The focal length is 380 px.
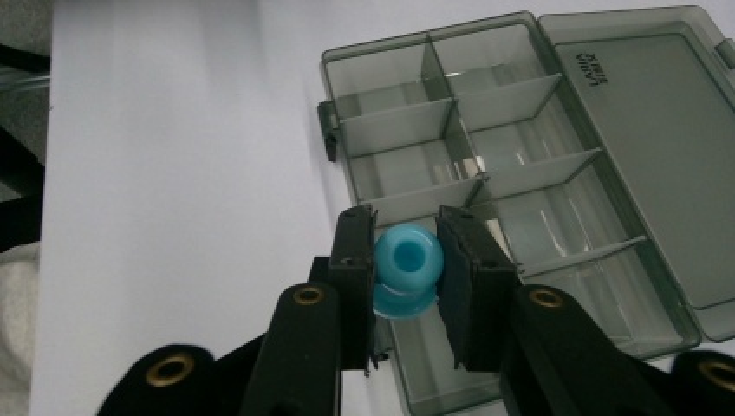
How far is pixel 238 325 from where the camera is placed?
0.680 feet

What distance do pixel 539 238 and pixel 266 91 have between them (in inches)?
7.94

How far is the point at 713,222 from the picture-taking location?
215mm

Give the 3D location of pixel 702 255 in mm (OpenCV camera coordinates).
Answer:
(187, 27, 208)

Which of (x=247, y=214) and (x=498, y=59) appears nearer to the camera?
(x=247, y=214)

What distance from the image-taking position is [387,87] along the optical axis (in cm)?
25.7

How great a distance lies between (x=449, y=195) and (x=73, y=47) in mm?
297

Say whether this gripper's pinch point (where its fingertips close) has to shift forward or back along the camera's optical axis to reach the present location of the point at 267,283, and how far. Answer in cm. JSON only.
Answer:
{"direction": "forward", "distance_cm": 10.2}

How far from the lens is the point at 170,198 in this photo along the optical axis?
0.771 ft

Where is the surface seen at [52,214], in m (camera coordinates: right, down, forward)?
(-0.195, 0.004, 0.232)

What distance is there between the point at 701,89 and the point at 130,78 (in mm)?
392

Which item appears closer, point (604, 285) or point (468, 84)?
point (604, 285)

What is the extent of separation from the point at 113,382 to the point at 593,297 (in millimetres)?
262

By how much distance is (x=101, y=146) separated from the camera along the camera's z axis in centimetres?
24.9

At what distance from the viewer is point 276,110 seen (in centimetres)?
25.6

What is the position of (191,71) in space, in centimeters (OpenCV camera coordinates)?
(-12.6, -9.8, 26.9)

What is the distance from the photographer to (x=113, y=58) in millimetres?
275

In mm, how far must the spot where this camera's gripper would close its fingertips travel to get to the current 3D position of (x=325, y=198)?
125

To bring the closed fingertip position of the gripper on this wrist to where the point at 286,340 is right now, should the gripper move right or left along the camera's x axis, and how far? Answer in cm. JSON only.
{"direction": "left", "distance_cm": 2.0}

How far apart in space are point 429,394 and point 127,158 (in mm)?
234

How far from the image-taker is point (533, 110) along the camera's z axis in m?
0.23

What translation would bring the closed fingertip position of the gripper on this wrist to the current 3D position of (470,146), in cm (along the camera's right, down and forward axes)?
(4.5, -3.9, 8.5)

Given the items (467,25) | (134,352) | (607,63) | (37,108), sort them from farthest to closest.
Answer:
1. (37,108)
2. (607,63)
3. (467,25)
4. (134,352)

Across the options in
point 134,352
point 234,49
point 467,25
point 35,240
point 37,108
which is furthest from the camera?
point 37,108

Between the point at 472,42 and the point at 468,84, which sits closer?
the point at 472,42

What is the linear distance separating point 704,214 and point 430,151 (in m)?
0.16

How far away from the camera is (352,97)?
25.6cm
